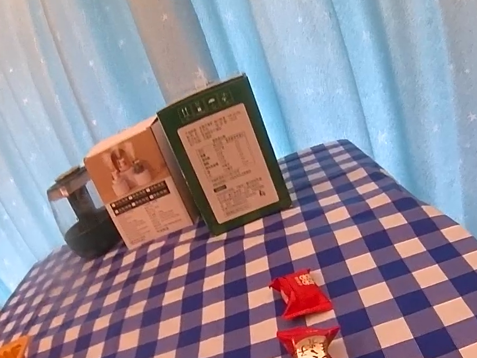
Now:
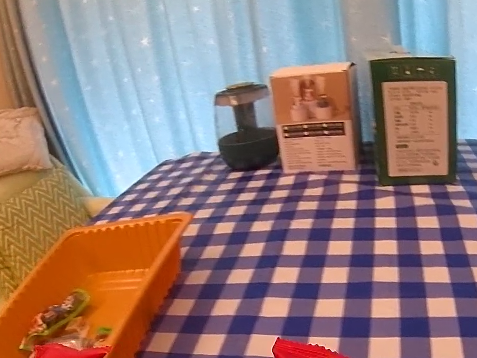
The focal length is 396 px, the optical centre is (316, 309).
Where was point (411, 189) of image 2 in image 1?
[244, 229]
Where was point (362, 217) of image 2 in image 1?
[192, 283]
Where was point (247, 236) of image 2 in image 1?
[90, 338]
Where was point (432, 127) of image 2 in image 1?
[245, 157]
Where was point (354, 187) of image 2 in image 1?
[188, 247]
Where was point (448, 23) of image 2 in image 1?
[258, 34]
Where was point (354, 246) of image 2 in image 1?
[183, 321]
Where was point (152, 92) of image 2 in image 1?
[12, 194]
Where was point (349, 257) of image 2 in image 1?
[178, 336]
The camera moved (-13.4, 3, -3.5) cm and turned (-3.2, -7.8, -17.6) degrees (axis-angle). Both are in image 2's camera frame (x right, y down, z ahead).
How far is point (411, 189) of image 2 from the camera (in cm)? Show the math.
Same point in image 1: (244, 229)
Lens distortion: too large to triangulate
Depth ≈ 58.8 cm
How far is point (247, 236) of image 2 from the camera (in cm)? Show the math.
Same point in image 1: (90, 338)
Lens distortion: too large to triangulate
Depth ≈ 53.3 cm
